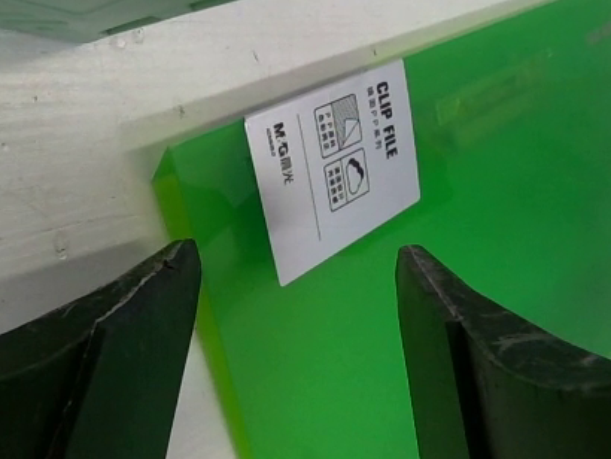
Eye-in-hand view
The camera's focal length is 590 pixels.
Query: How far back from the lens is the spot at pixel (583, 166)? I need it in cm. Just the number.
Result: 31.8
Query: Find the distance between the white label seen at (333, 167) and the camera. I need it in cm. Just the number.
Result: 18.4
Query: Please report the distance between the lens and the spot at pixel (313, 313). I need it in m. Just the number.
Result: 0.198
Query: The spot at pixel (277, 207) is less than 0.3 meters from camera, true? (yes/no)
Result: Yes
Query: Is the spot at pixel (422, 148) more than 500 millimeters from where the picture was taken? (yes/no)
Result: No
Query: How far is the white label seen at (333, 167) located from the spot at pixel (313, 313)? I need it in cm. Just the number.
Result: 5.0
